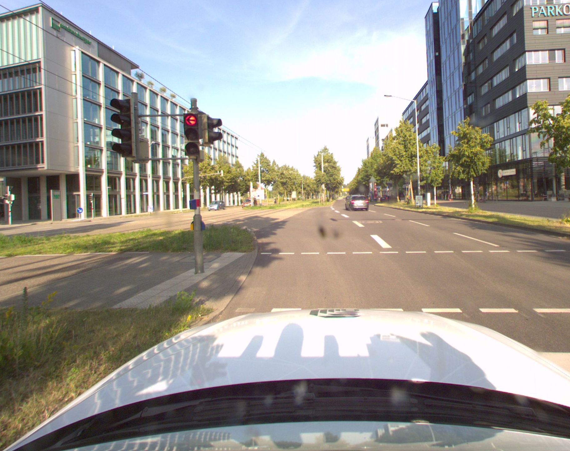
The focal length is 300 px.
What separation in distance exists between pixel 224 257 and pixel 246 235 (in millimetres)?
2935

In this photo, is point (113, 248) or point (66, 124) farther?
point (66, 124)

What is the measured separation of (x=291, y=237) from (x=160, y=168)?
6300 centimetres

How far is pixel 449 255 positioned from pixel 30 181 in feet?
227

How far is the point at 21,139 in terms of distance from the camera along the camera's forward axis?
46.3 m

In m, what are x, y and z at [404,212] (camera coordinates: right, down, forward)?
(9.71, -0.98, 23.40)

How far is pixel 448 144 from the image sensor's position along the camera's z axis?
1846 cm

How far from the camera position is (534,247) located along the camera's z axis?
7390 millimetres

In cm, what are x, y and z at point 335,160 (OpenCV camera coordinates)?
(1022, -1277, 5839)

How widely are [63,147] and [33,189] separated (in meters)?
17.2

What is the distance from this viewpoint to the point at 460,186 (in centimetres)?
5156

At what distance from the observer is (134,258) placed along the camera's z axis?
849cm

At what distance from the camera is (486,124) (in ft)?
130

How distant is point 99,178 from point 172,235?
49.0 m

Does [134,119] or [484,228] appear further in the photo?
[484,228]

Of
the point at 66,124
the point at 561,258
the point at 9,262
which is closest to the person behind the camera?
the point at 561,258

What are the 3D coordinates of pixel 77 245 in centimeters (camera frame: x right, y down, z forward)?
(-657, 55, 1111)

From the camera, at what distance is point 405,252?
766cm

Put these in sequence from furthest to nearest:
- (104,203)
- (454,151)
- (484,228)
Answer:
(104,203), (454,151), (484,228)

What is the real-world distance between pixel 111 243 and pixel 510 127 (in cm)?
4356

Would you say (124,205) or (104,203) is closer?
(104,203)

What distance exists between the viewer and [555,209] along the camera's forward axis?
785 inches

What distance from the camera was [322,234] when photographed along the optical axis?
11893 mm
